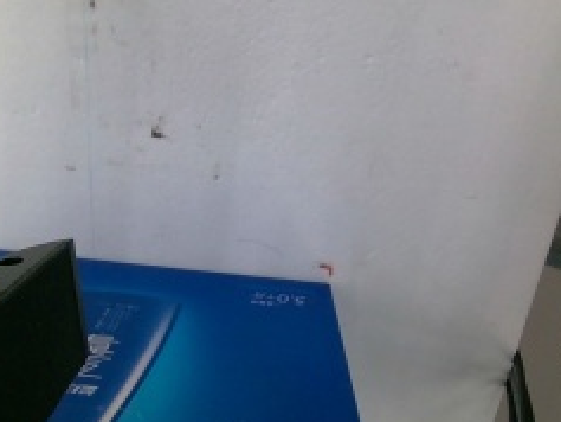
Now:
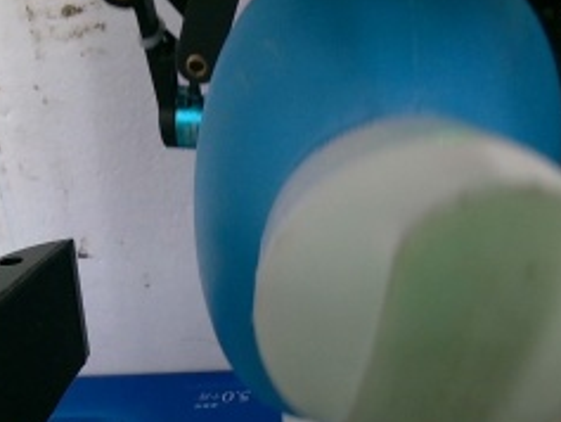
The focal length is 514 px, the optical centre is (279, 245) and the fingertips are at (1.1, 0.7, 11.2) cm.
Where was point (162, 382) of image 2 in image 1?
[214, 279]
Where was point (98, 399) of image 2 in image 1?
[153, 282]
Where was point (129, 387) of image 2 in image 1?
[184, 278]
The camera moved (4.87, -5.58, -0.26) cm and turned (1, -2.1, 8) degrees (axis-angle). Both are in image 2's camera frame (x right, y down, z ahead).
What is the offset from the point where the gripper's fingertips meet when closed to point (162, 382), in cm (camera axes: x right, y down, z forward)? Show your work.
Same point in image 1: (214, 279)
Lens distortion: small
Corrected for the turn = (214, 279) rotated by (-1, 2.1, -8) degrees = (239, 295)
Parallax in y = 295 - 382 = -87 px
Pixels from centre = 295 - 245 = 50 px
Depth = (focal length * move down - pixels from centre * move ahead) / parallax = (514 * (-5.58) - 50 * (-0.26)) / (-87) = (-2868.12 - (-13)) / (-87) = -2855.12 / (-87) = 32.8 cm
Right of the camera = (x - centre x) * depth / focal length = (162 - 279) * 32.8 / 514 = -7.5 cm
Down from the camera = (y - centre y) * depth / focal length = (382 - 245) * 32.8 / 514 = 8.7 cm
From the fingertips = (right, down, depth) - fingertips = (-7.5, 8.7, 32.8) - (1.1, 0.7, 11.2) = (-8.6, 8.0, 21.6) cm
Is that point where the fingertips would close? no
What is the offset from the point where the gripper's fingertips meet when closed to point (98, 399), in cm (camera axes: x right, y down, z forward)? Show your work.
Same point in image 1: (153, 282)
Lens distortion: small
Corrected for the turn = (153, 282) rotated by (-1, 2.1, -8) degrees = (179, 306)
Parallax in y = 306 - 399 = -93 px
Pixels from centre = 306 - 245 = 61 px
Depth = (focal length * move down - pixels from centre * move ahead) / parallax = (514 * (-5.58) - 61 * (-0.26)) / (-93) = (-2868.12 - (-15.86)) / (-93) = -2852.26 / (-93) = 30.7 cm
Right of the camera = (x - centre x) * depth / focal length = (98 - 279) * 30.7 / 514 = -10.8 cm
Down from the camera = (y - centre y) * depth / focal length = (399 - 245) * 30.7 / 514 = 9.2 cm
From the fingertips = (right, down, depth) - fingertips = (-10.8, 9.2, 30.7) - (1.1, 0.7, 11.2) = (-11.9, 8.5, 19.5) cm
Is that point where the fingertips would close? no
